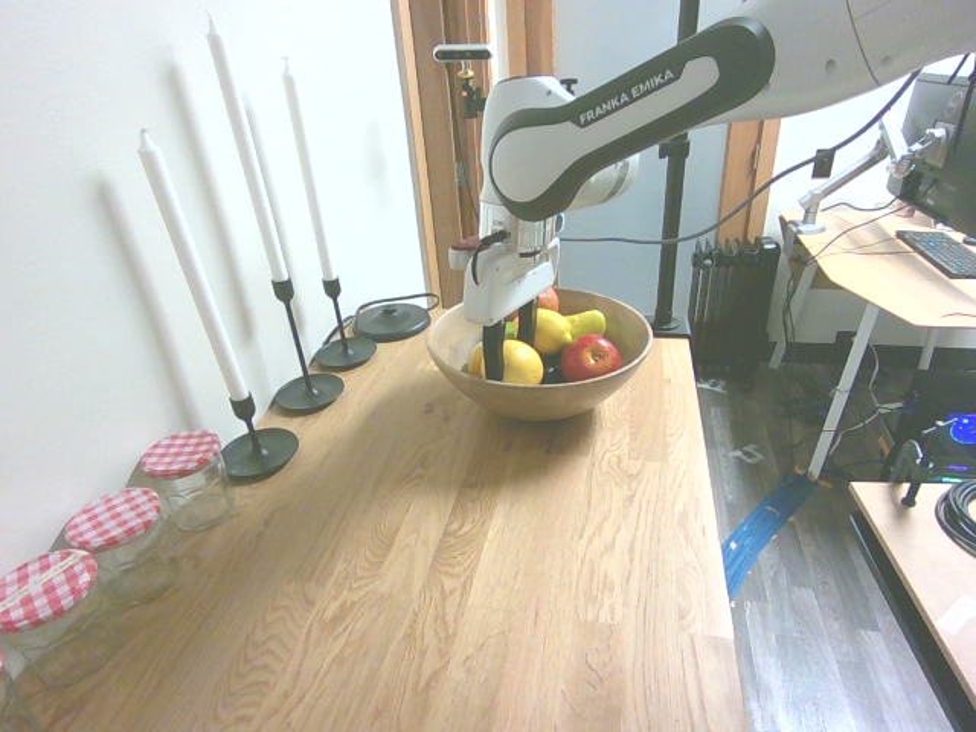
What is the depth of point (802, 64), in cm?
44.1
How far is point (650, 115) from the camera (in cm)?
47.9
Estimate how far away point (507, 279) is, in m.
0.685
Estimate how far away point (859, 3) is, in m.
0.413
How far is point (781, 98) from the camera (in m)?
0.459
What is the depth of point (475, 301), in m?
0.660
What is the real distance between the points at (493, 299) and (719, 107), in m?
0.289
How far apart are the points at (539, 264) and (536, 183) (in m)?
0.228
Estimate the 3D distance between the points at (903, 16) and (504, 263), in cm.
38.6
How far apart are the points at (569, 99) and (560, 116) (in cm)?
11.9
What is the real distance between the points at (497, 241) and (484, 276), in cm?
4.7
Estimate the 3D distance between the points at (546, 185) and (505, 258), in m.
0.141
